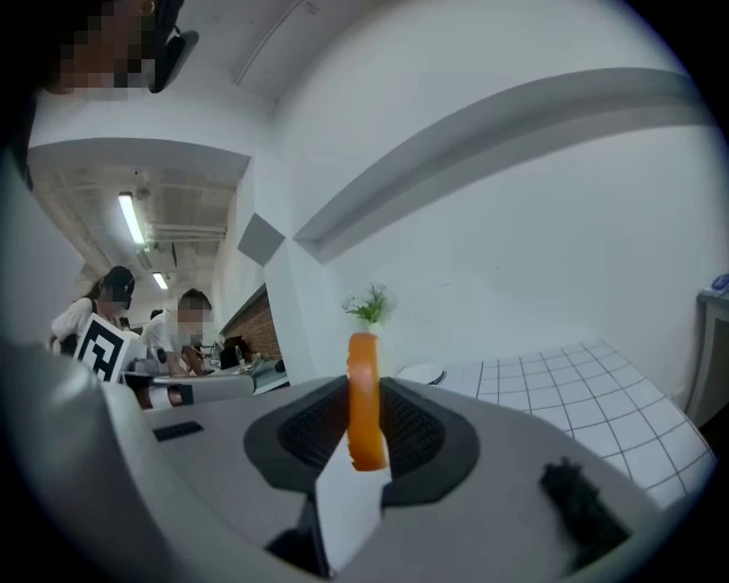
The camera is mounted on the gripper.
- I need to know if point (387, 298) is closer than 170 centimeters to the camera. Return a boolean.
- true
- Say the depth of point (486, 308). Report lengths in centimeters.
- approx. 46.6 centimeters
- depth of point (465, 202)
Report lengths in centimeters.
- approx. 47.4 centimeters
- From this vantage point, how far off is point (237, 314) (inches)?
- approx. 83.7 inches
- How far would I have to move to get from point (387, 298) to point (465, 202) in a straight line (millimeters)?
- approx. 451 millimeters
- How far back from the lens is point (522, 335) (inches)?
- approx. 15.7 inches
